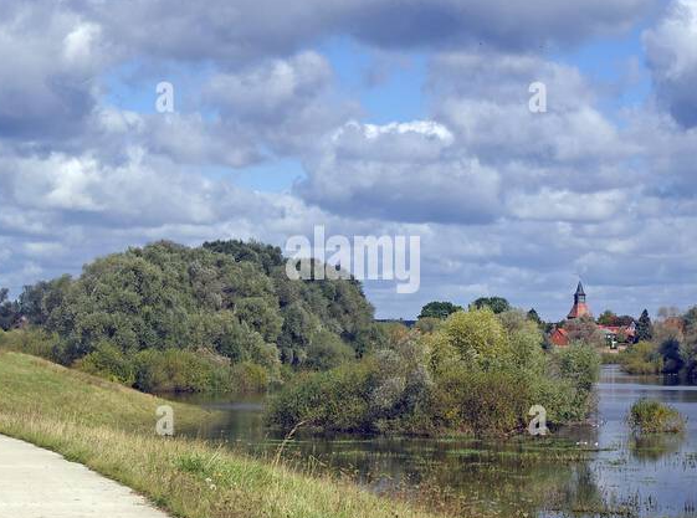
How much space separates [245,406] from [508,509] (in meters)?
48.1

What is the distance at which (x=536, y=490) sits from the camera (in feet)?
118

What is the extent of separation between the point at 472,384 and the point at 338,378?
743 centimetres

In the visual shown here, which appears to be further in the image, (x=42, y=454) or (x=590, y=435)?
(x=590, y=435)

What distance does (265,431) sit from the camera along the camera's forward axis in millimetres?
56756

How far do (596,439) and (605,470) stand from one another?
12990 millimetres

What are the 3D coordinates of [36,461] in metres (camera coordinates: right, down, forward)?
(-5.39, 3.51, 22.27)

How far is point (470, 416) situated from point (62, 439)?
34668 mm

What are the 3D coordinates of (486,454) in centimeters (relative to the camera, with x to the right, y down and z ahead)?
(520, 737, 4851)

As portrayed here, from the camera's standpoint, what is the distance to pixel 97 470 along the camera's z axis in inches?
834

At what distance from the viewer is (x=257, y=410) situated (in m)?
73.6

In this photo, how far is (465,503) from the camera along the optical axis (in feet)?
96.6

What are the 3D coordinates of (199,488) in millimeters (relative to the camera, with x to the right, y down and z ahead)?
(-2044, 3155, 17632)

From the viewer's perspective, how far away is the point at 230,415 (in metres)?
68.0

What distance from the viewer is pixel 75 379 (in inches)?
2612

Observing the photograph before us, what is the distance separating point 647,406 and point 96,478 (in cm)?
4192

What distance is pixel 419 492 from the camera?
27902 millimetres

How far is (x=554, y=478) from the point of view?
129ft

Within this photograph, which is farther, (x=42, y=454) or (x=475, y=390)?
(x=475, y=390)

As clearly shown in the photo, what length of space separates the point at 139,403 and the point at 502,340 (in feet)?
61.9
